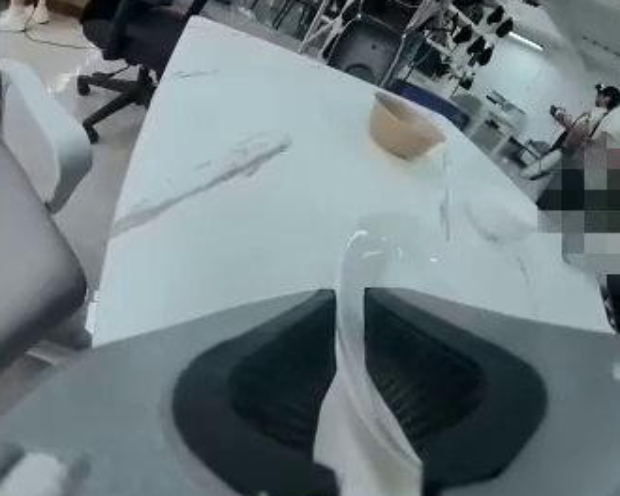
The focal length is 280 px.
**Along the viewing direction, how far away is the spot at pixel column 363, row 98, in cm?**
It's about 44.8 centimetres away.

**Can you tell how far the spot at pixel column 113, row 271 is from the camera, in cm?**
The camera is 12.2 centimetres from the spot at pixel column 113, row 271.

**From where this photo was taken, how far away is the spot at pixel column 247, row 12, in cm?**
234.5 centimetres or so.

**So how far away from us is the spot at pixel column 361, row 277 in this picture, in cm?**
The spot at pixel column 361, row 277 sits about 18.6 centimetres away.

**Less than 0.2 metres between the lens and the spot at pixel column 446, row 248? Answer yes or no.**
No.

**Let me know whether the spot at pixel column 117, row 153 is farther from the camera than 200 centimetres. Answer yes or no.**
No.

